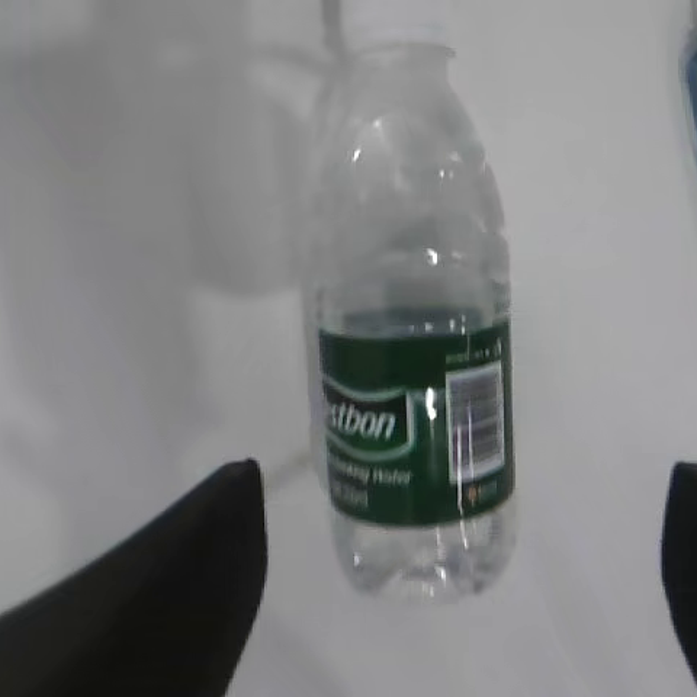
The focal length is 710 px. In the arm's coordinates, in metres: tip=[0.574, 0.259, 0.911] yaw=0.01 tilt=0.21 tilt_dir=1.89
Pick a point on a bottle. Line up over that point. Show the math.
Bottle: at (408, 269)
Going straight down, the gripper lands at: (473, 390)
Offset right in the image ≈ -0.019 m
Offset up in the image ≈ 0.032 m
Image right, in the arm's axes = (cos(yaw), sin(yaw)) = (cos(0.01), sin(0.01)) = (1.000, 0.010)
Image up, in the arm's axes = (-sin(yaw), cos(yaw)) = (-0.010, 1.000)
Move = offset right × image right + offset up × image up = -0.019 × (1.000, 0.010) + 0.032 × (-0.010, 1.000) = (-0.019, 0.032) m
Goal = tip + move = (0.574, 0.259) + (-0.019, 0.032) = (0.555, 0.291) m
Distance to move = √((-0.019)² + 0.032²) = 0.037 m
Lined up already (within 0.02 m)? 0.037 ≥ 0.02, so no
